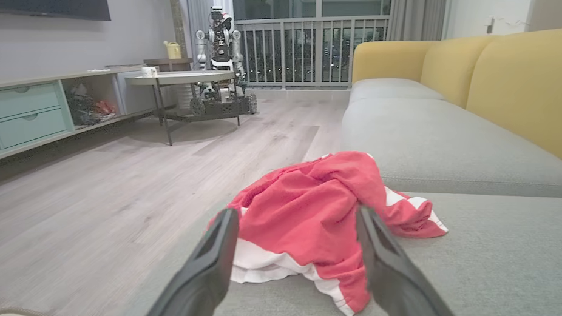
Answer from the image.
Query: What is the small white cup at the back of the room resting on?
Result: It is resting on the round table.
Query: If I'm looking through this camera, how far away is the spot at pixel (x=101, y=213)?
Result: The camera is 1.25 m from the spot at pixel (x=101, y=213).
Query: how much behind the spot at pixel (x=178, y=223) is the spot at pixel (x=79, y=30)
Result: About 1.11 m.
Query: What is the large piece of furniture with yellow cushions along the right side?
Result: It is a sofa with a grey seat and a yellow back.
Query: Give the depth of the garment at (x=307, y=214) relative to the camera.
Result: 0.31 m, roughly.
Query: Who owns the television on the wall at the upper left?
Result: I can't tell from the photo who owns it.
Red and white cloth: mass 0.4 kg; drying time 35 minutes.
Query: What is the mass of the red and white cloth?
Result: The red and white cloth has a mass of 0.4 kg.
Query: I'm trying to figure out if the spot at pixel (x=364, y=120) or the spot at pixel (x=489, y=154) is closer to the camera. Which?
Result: The spot at pixel (x=489, y=154), it seems.
